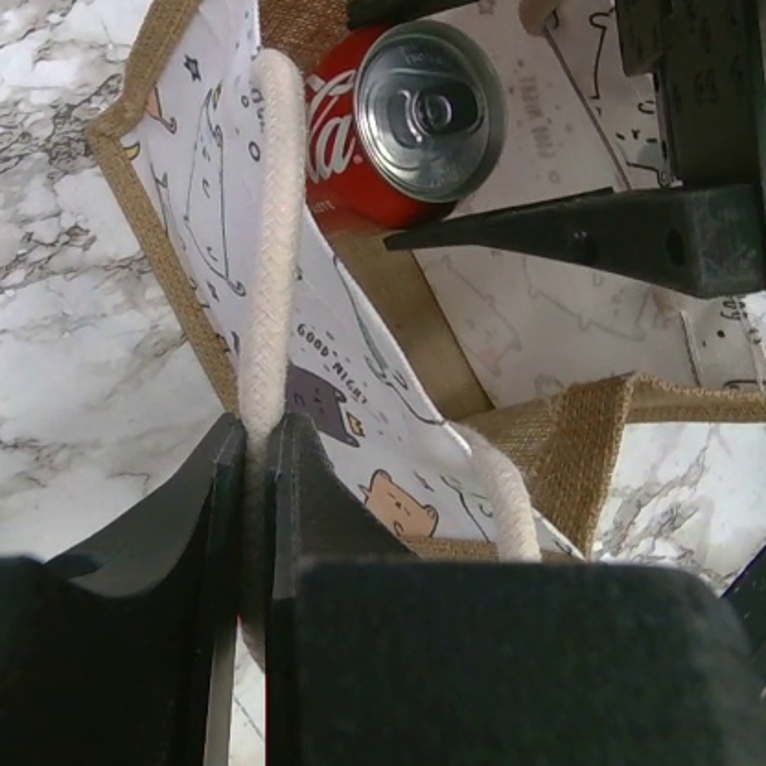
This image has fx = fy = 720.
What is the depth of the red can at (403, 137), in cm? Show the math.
Real size ≈ 5.7 cm
Edge pixels: (395, 28), (411, 225)
Size in pixels = √((411 - 395)² + (225 - 28)²) = 198 px
Depth = focal length · real size / size in pixels = 720 · 5.7 / 198 = 20.7 cm
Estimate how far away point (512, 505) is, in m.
0.175
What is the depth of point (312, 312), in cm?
20.6
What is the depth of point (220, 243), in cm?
23.8
